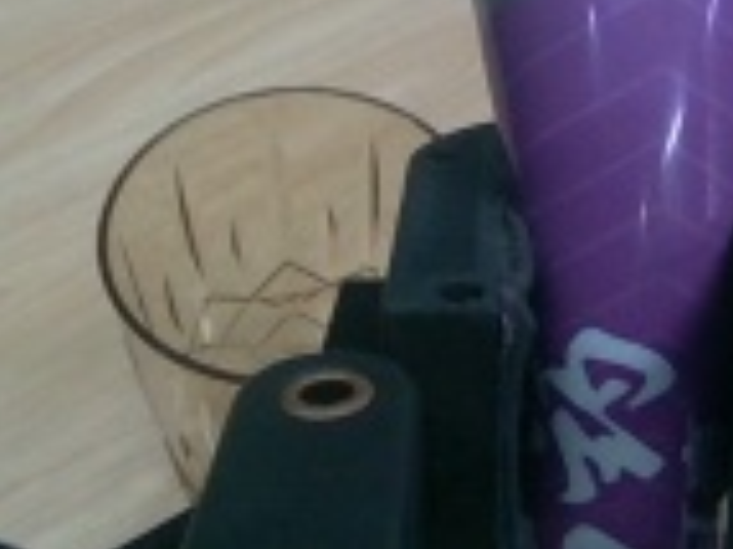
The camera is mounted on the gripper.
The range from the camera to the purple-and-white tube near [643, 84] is 8.2 centimeters.
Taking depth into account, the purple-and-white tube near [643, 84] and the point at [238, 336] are 23.7 centimeters apart.
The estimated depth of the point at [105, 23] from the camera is 41.8 centimeters.
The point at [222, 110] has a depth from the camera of 25.2 centimeters.
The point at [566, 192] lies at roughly 8.6 centimeters from the camera.
